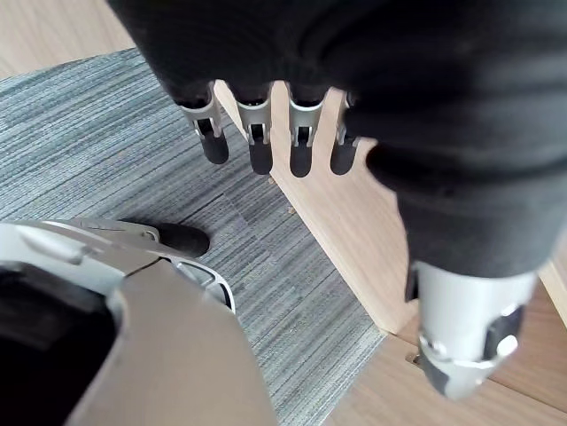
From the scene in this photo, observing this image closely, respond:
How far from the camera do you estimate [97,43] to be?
45.2cm

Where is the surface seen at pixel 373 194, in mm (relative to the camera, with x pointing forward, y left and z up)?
(653, -197, 59)

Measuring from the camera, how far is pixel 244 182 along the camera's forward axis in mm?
607

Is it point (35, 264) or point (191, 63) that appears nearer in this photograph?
point (191, 63)

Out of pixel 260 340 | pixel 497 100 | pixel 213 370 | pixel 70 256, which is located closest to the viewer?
pixel 497 100

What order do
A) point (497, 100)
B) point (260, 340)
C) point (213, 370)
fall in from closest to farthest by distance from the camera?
1. point (497, 100)
2. point (213, 370)
3. point (260, 340)

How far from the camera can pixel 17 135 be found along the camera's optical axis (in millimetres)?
470

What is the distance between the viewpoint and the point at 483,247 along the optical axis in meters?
0.048

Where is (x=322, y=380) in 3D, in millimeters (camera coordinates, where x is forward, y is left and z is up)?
(641, -71, -384)

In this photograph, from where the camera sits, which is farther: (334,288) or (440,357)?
(334,288)

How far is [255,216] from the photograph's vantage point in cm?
61.1

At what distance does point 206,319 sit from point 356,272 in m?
0.545

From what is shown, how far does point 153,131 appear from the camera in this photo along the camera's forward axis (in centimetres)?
54.6

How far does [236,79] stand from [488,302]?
0.075 meters

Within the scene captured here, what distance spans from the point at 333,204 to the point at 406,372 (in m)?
0.381

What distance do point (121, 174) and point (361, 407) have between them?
26.76 inches

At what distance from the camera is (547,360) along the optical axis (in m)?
0.402

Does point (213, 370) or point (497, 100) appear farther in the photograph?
point (213, 370)

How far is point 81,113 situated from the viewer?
505mm

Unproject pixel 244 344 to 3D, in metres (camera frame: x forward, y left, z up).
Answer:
(0.145, 0.025, -0.068)

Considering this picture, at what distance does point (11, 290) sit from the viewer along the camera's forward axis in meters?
0.115

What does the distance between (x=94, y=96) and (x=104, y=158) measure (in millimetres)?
119

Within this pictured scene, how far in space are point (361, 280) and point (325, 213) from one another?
184mm
